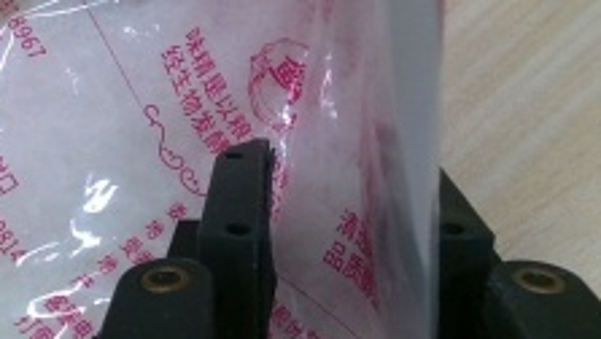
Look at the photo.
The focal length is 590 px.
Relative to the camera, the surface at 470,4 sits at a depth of 5 in.
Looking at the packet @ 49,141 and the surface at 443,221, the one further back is the packet @ 49,141.
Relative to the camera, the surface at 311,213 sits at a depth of 4 in.
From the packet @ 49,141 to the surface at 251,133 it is 2 in.
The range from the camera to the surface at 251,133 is 4 in.
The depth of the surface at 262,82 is 4 in.
